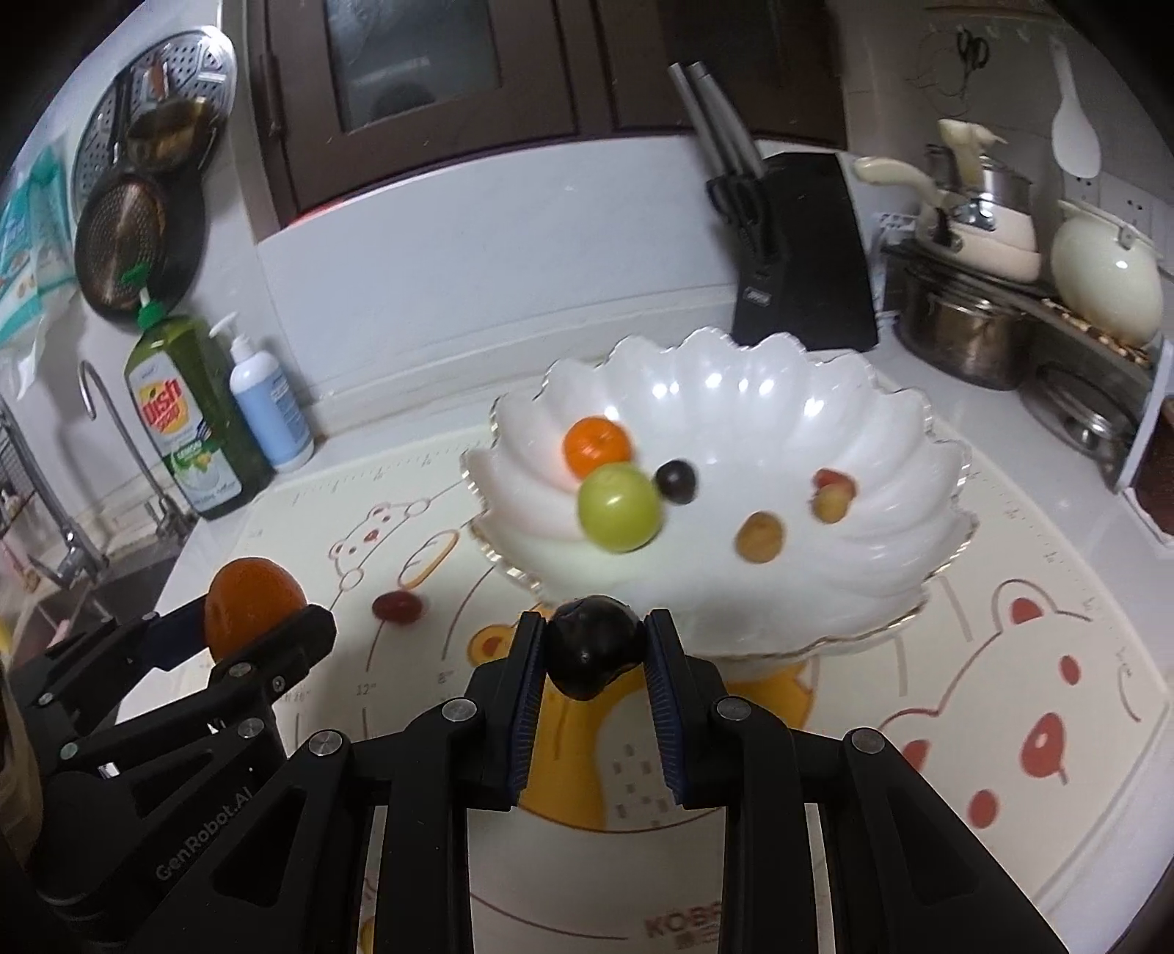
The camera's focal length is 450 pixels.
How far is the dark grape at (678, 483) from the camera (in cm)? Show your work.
Actual span ≈ 2.9 cm
Opposite edges: (666, 462), (689, 502)
Span in the image = √((689 − 666)² + (502 − 462)²) = 46 px
Distance from the camera = focal length × actual span ÷ span in the image = 450 × 2.9 ÷ 46 = 28.4 cm
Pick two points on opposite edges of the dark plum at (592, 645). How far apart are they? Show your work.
Actual span ≈ 2.5 cm
Opposite edges: (562, 604), (616, 678)
Span in the image = √((616 − 562)² + (678 − 604)²) = 92 px
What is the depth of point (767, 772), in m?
0.059
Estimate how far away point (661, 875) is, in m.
0.134
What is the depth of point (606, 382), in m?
0.339
